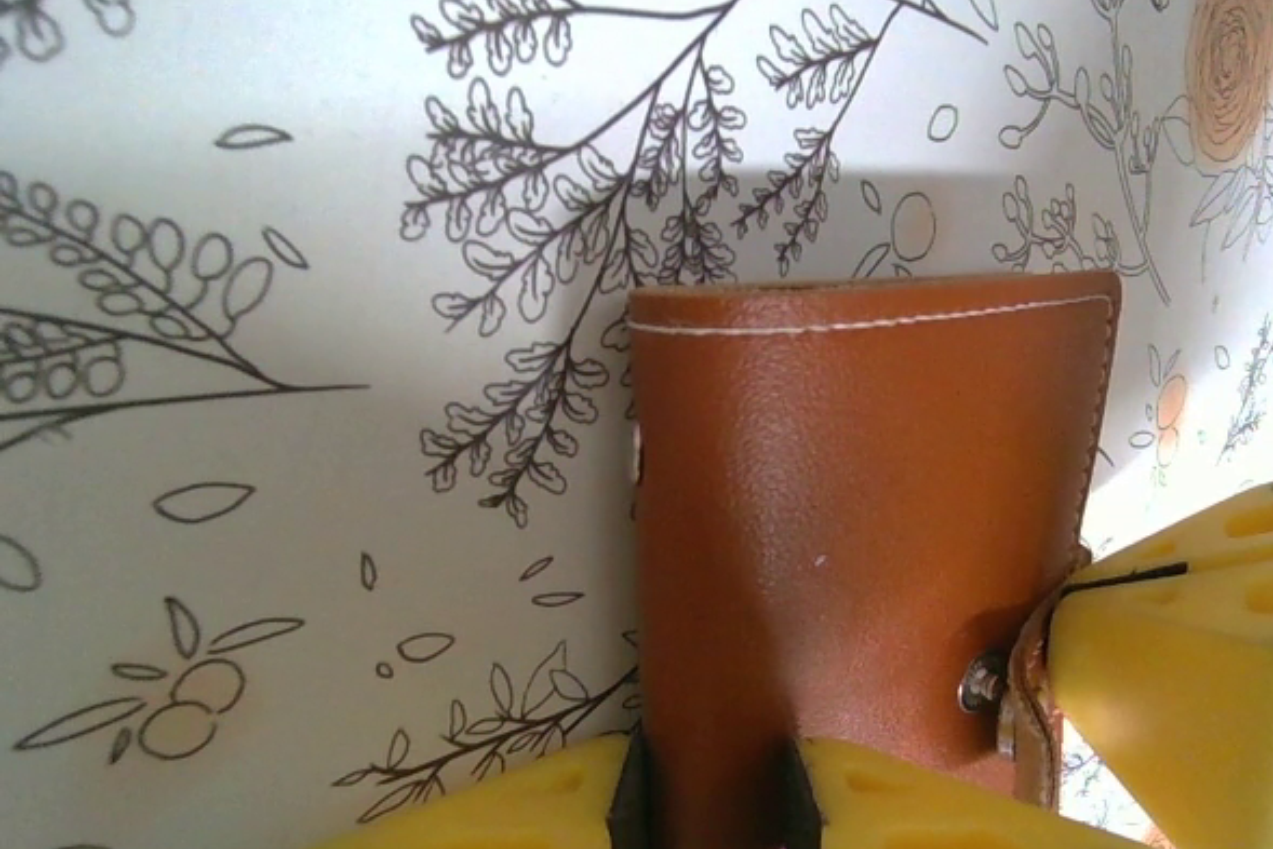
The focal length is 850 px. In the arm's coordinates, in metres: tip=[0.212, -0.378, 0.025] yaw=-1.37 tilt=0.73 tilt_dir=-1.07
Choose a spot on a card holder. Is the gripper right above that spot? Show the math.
Card holder: at (865, 575)
Spot straight below the gripper: (715, 776)
Error right in the picture: about 0.013 m
Error up in the picture: about 0.024 m
Picture right, in the arm's axes = (cos(yaw), sin(yaw)) = (cos(-1.37), sin(-1.37)) = (0.199, -0.980)
Picture up, in the arm's axes = (-sin(yaw), cos(yaw)) = (0.980, 0.199)
Move = error right * picture right + error up * picture up = 0.013 * (0.199, -0.980) + 0.024 * (0.980, 0.199) = (0.026, -0.008) m
New position = tip + move = (0.212, -0.378) + (0.026, -0.008) = (0.238, -0.386) m
Distance to move = sqrt(0.026^2 + (-0.008)^2) = 0.027 m
Lined up (within 0.02 m)? 0.027 >= 0.02, so no
